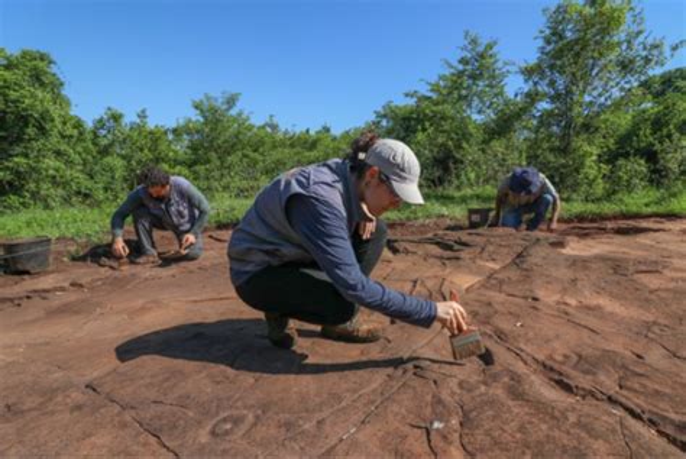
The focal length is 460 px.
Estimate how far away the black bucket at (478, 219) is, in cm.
619.1
